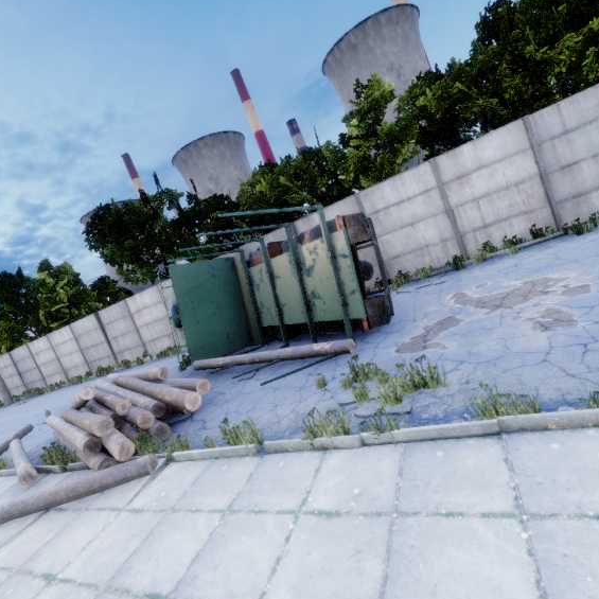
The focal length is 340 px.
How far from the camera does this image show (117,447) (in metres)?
5.64

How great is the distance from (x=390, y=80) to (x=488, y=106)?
7653 centimetres

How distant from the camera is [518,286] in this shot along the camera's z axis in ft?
25.2

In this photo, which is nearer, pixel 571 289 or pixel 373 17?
pixel 571 289

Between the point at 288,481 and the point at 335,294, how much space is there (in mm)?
4697

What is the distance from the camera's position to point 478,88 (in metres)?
14.1

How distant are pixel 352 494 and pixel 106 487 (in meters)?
4.35

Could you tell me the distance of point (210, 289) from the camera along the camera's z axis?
37.8 ft

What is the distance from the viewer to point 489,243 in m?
11.9

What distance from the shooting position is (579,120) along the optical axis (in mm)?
10340

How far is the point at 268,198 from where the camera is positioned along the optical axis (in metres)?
15.3

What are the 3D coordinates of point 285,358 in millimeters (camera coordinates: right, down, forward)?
(-356, 1438, 8299)

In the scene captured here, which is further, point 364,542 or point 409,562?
point 364,542

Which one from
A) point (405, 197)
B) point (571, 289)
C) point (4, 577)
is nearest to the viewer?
point (4, 577)

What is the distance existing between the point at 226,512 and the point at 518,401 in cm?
348

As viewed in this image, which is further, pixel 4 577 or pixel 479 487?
pixel 4 577

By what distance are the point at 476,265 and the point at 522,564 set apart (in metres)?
9.99

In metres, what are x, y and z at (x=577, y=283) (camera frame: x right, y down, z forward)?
(5.21, -0.31, 6.64)

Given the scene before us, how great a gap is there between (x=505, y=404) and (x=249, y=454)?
11.2ft

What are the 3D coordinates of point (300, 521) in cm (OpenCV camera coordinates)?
(0, 223, 347)

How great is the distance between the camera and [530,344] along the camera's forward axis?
515 cm

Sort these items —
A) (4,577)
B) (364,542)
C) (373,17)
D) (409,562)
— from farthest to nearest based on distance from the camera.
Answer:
1. (373,17)
2. (4,577)
3. (364,542)
4. (409,562)

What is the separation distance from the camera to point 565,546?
242 centimetres
